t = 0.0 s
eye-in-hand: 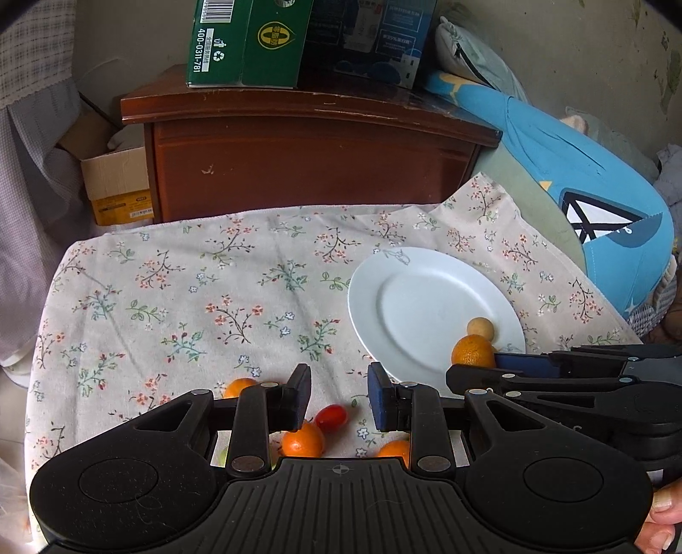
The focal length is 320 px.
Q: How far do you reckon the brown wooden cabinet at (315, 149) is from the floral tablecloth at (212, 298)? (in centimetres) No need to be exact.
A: Approx. 21 centimetres
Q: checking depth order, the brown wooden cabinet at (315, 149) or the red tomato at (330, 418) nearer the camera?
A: The red tomato
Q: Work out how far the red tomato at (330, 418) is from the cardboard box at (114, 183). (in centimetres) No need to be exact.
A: Approx. 46 centimetres
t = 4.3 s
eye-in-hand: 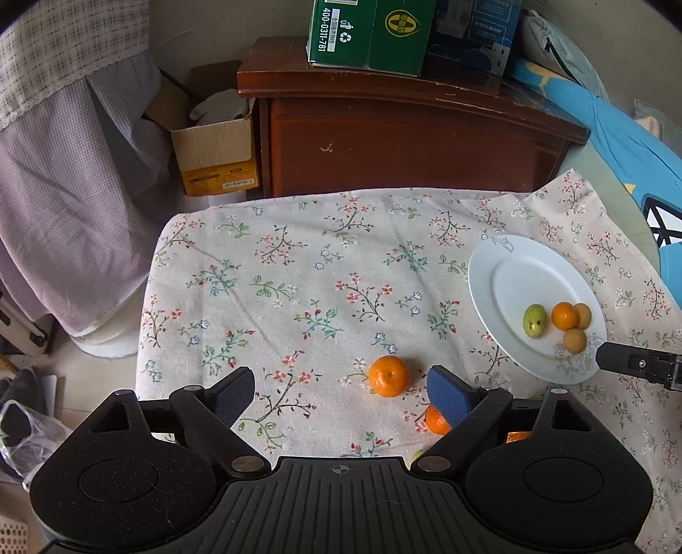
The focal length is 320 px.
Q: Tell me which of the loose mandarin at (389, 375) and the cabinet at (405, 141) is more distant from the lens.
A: The cabinet
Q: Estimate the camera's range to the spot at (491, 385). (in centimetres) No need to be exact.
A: Approx. 26 centimetres
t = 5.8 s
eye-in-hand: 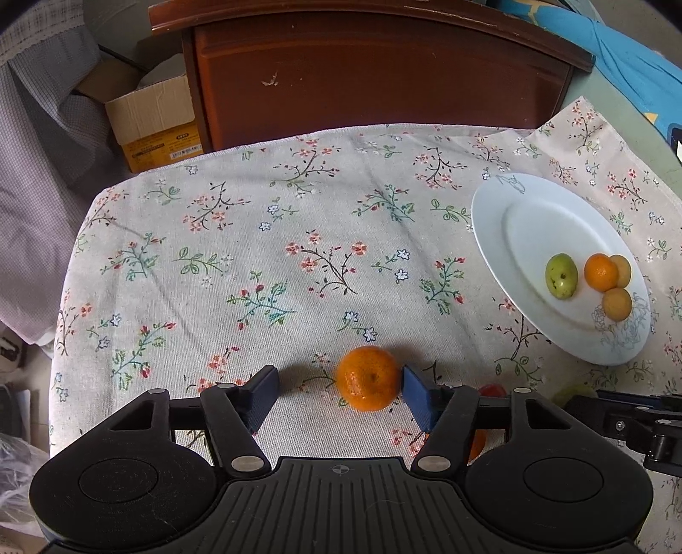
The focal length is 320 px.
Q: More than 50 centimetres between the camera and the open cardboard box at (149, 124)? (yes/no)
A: No
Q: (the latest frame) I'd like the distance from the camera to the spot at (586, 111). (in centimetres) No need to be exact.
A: Approx. 25 centimetres
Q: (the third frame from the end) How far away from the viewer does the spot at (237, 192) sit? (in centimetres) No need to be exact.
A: Approx. 36 centimetres
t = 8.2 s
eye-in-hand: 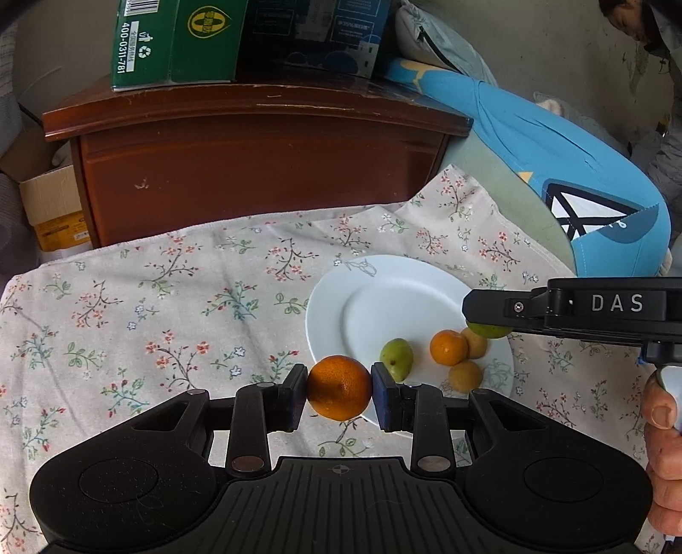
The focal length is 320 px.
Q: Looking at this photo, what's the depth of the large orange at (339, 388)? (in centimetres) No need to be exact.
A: Approx. 14 centimetres
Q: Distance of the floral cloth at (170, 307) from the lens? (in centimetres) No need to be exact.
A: Approx. 25 centimetres
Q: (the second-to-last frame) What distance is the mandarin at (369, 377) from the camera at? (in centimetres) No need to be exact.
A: Approx. 15 centimetres
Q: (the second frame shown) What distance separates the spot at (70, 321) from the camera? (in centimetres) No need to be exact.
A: Approx. 40 centimetres
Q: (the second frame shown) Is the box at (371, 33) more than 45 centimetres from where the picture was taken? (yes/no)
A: No
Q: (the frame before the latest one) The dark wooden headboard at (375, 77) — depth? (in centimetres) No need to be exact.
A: Approx. 25 centimetres
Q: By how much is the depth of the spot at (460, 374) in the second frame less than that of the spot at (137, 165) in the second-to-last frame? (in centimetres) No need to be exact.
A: 11 centimetres
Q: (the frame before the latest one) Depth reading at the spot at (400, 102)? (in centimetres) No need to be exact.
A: Approx. 29 centimetres
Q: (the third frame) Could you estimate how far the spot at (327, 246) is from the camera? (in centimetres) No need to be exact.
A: Approx. 22 centimetres
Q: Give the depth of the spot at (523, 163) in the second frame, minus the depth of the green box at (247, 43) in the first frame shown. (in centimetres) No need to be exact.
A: 17 centimetres
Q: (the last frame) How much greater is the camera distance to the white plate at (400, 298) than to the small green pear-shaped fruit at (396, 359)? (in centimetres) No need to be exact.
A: Approx. 8 centimetres
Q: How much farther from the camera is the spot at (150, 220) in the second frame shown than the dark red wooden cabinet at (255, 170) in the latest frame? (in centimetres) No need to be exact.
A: 13 centimetres
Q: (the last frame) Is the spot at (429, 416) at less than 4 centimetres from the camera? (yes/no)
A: No
